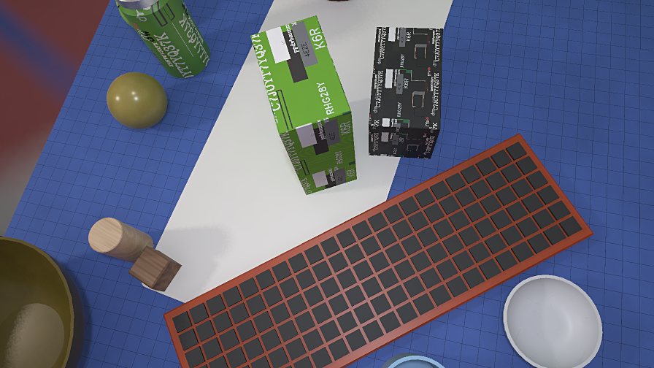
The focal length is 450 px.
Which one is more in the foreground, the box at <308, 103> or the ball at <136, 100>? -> The box is closest.
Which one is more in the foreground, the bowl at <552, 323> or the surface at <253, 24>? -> The bowl at <552, 323> is closest.
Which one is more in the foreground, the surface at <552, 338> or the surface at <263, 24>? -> The surface at <552, 338> is closest.
